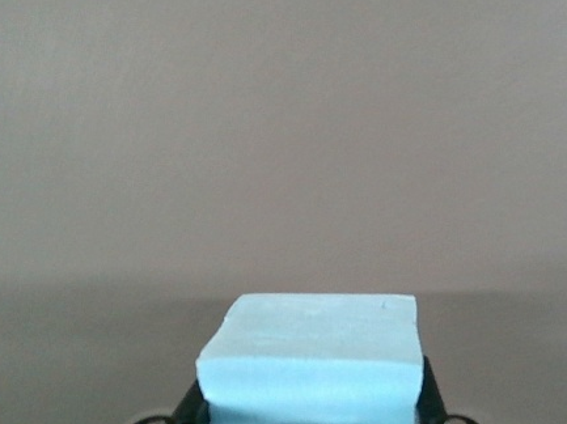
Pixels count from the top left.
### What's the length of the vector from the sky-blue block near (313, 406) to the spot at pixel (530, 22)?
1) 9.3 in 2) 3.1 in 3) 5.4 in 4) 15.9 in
1

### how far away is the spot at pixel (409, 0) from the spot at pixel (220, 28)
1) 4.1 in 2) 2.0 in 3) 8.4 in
1

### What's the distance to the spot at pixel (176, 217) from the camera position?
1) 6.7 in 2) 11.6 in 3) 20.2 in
2

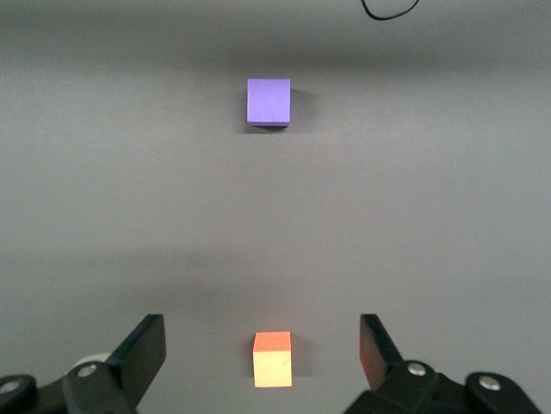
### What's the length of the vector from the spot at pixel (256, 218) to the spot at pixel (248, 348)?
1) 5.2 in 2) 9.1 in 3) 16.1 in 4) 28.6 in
2

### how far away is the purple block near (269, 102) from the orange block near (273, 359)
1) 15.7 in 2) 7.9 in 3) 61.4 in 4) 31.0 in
1

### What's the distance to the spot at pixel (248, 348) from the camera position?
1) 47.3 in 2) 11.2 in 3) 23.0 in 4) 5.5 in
3

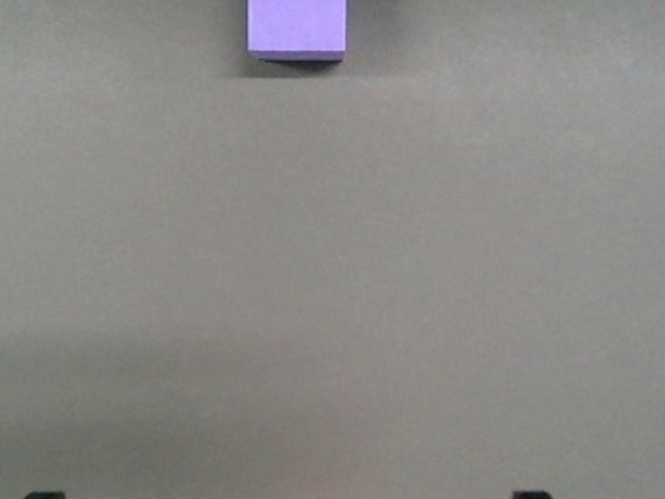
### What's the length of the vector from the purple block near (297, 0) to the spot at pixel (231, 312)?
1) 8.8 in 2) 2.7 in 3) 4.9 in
1

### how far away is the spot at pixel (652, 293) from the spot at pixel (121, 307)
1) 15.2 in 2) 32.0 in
1

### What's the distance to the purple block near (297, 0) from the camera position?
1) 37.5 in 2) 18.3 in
2

